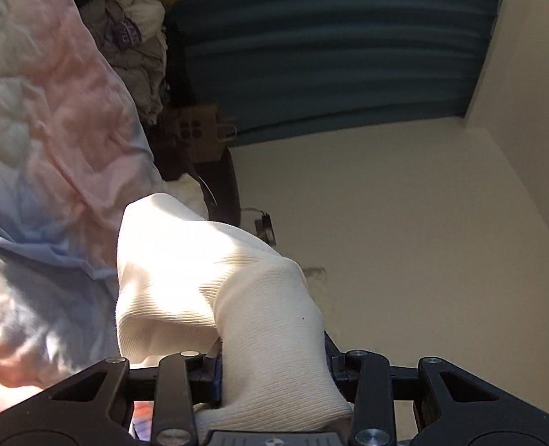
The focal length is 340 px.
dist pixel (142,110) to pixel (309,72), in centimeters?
100.9 cm.
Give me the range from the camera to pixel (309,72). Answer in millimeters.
1802 mm.
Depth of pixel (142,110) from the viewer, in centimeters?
121.1 cm.
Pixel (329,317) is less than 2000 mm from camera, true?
Yes.
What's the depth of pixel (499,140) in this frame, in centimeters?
192.8 cm.
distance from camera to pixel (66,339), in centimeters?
37.9 cm.
